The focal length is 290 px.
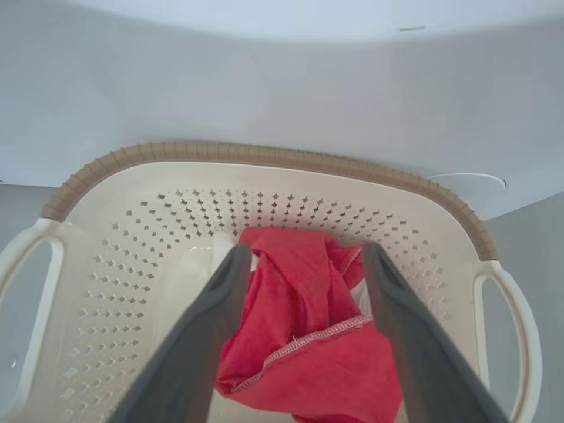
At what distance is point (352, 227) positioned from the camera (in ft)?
0.73

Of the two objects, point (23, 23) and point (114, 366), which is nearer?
point (23, 23)

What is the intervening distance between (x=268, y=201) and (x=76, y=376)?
0.559 ft

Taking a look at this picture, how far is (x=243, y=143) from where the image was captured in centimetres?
18.3

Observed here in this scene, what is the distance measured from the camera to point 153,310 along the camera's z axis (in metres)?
0.25

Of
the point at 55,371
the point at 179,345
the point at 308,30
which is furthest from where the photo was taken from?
the point at 55,371

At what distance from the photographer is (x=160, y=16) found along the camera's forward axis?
0.361 ft

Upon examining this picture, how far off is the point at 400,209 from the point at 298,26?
13.2 cm

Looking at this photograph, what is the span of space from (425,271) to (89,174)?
0.23 metres

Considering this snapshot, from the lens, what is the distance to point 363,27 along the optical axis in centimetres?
10.3

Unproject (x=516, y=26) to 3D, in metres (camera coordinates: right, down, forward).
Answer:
(0.082, -0.066, 0.093)

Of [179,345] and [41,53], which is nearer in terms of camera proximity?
[179,345]

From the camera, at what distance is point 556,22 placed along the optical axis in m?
0.09

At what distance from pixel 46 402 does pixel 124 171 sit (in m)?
0.14

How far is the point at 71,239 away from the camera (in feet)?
0.59

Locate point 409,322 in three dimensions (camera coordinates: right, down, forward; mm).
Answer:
(32, 28, 70)

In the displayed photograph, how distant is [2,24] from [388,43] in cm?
16.4

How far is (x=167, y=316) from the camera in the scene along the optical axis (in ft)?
0.81

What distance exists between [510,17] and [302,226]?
173mm

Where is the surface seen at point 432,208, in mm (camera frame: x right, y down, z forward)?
(98, -2, 181)

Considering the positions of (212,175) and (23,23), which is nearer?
(23,23)

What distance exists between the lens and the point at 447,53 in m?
0.10

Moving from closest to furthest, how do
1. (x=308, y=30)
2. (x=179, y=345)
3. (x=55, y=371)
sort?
(x=179, y=345), (x=308, y=30), (x=55, y=371)
